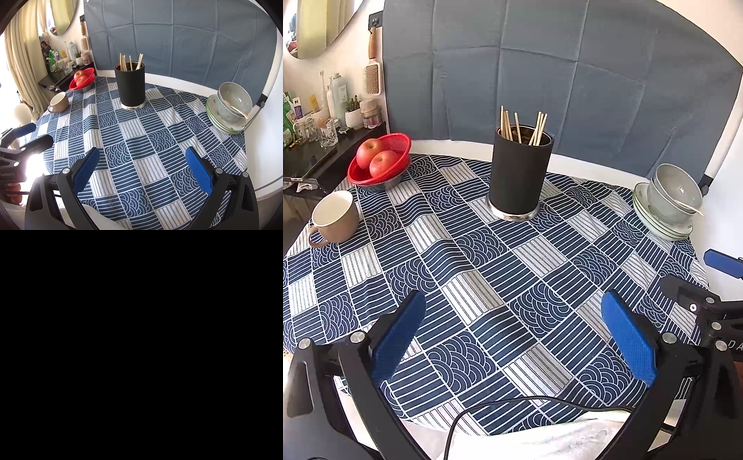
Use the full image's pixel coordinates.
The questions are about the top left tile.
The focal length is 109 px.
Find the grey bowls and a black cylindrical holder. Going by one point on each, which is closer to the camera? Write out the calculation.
Grey bowls: at (233, 103), depth ≈ 31.4 cm
Black cylindrical holder: at (131, 86), depth ≈ 36.2 cm
Comparison: 31.4 < 36.2
Closer to the camera: grey bowls
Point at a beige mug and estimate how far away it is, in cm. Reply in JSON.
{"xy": [59, 102], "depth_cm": 40.6}
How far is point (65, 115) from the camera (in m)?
0.434
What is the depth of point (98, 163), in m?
0.290
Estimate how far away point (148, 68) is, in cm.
60.6
